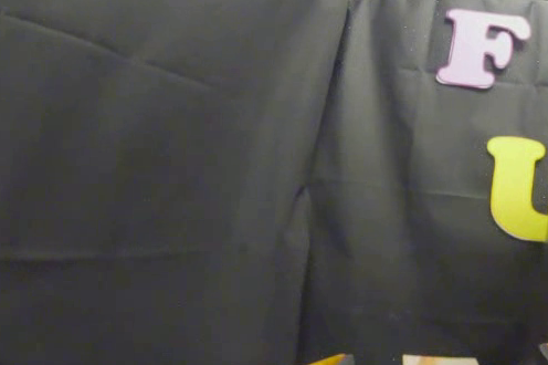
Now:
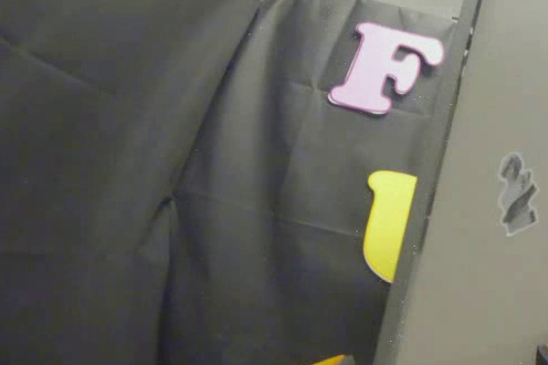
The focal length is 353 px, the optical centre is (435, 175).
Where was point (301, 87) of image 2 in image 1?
[409, 73]
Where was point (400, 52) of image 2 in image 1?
[491, 31]
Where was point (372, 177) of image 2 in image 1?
[490, 144]
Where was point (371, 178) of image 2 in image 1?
[489, 145]
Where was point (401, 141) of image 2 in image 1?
[510, 109]
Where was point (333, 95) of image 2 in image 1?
[440, 76]
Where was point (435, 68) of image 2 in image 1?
[526, 42]
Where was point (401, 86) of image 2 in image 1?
[500, 61]
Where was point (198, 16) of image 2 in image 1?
[297, 18]
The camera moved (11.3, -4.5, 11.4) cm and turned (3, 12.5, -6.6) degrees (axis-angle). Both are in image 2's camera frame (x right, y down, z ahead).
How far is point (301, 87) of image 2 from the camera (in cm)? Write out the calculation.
In image 1: (409, 73)
Lens distortion: too large to triangulate
Depth ≈ 94.3 cm
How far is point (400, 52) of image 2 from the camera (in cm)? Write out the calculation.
In image 1: (491, 31)
Lens distortion: too large to triangulate
Depth ≈ 105.0 cm
